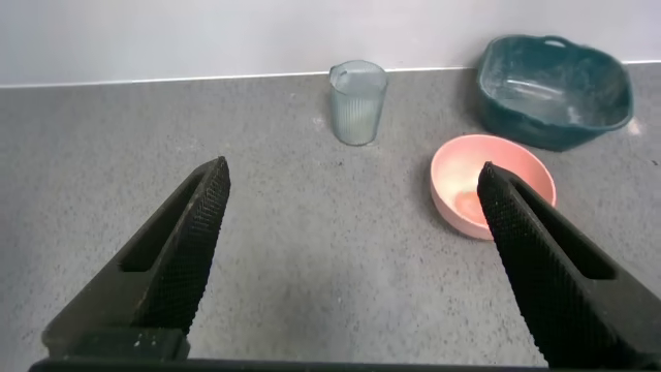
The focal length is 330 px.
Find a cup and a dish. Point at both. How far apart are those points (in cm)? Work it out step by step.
Cup: pixel (357, 101), depth ≈ 46.5 cm
Dish: pixel (609, 98), depth ≈ 50.8 cm
Offset in the image plane ≈ 39.3 cm
Depth offset = 50.8 - 46.5 = 4.3 cm
Distance = sqrt(offset in the image plane^2 + depth offset^2) = sqrt(39.3^2 + 4.3^2) = 39.5 cm
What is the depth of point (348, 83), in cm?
52.2
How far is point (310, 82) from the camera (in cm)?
64.9
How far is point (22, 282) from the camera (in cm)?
42.7
